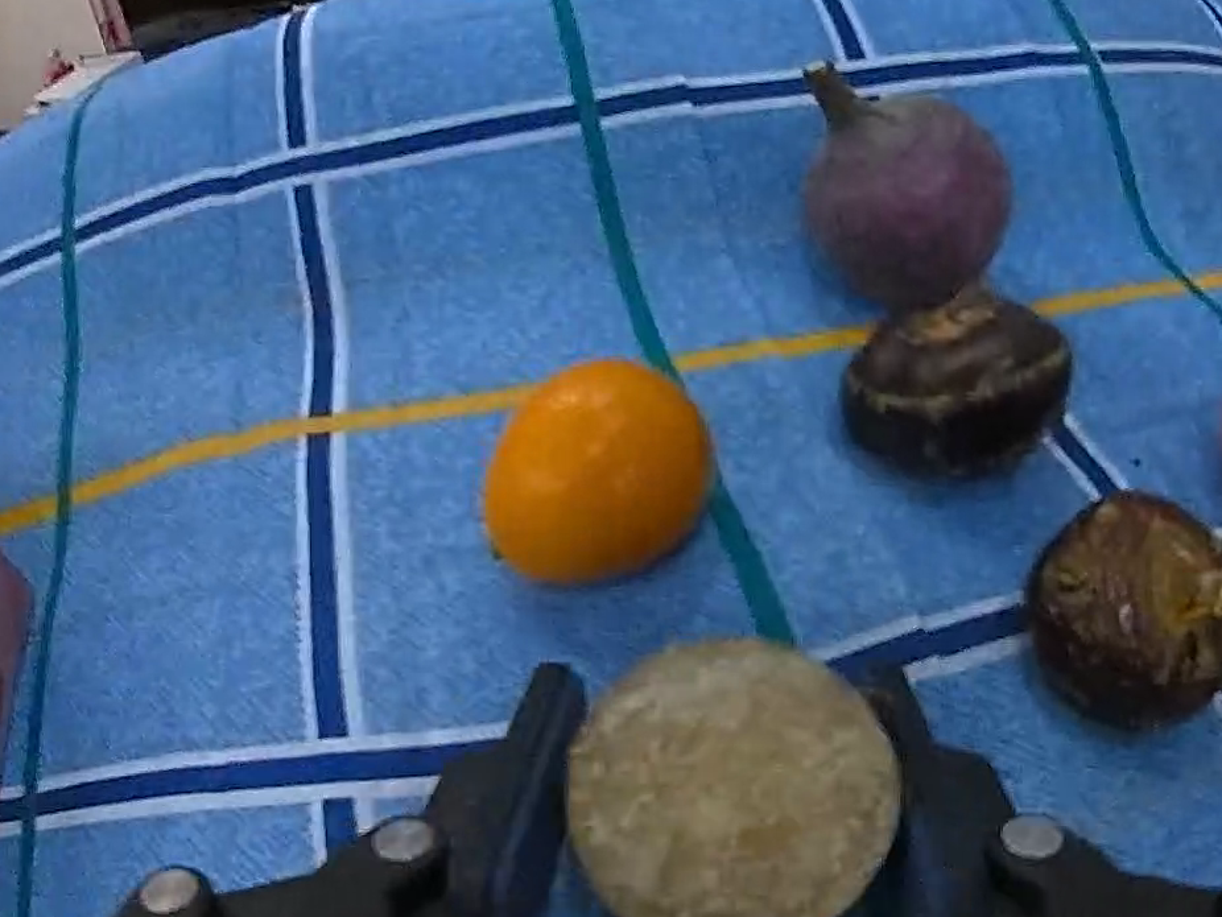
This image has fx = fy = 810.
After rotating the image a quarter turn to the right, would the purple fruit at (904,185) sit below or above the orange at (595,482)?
Below.
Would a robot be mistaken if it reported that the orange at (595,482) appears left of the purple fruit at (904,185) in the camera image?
No.
